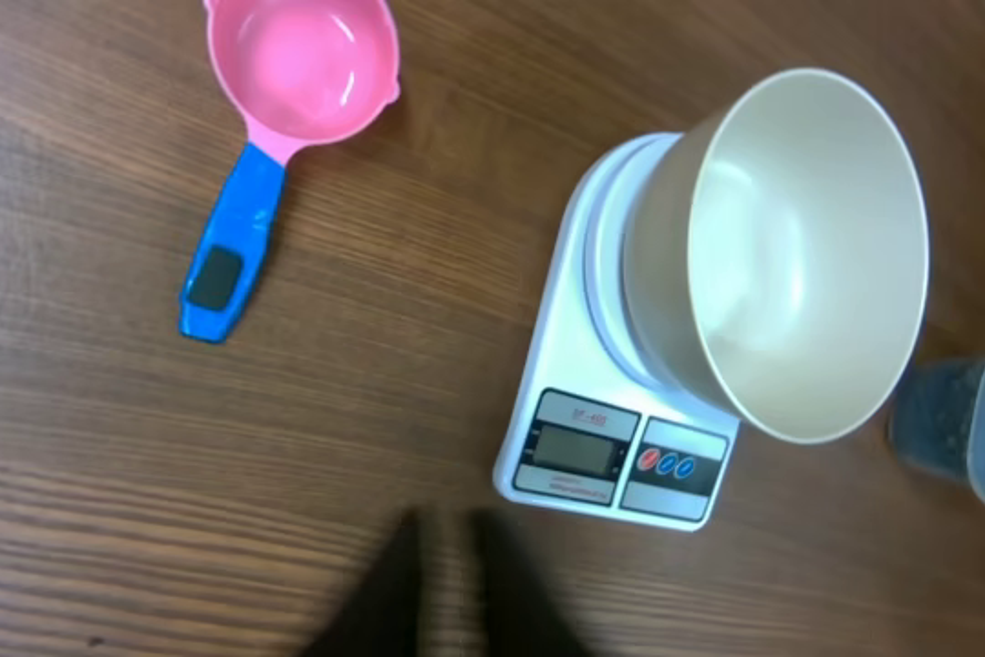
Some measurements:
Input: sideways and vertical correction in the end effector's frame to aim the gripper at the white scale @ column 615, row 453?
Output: 8.5 centimetres to the right, 13.1 centimetres down
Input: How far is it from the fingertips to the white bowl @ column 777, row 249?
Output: approx. 30.9 centimetres
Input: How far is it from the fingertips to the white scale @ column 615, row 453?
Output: approx. 24.7 centimetres
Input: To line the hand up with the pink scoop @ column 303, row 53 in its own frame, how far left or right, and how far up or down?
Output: 6.9 centimetres to the left, 6.7 centimetres up
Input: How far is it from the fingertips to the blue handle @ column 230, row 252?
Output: approx. 18.5 centimetres
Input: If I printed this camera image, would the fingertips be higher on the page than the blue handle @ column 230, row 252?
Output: no
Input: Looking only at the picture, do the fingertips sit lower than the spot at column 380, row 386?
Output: yes
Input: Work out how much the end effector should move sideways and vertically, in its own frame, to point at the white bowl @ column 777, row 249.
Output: 18.0 centimetres to the right, 3.3 centimetres down
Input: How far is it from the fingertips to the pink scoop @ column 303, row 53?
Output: approx. 23.8 centimetres
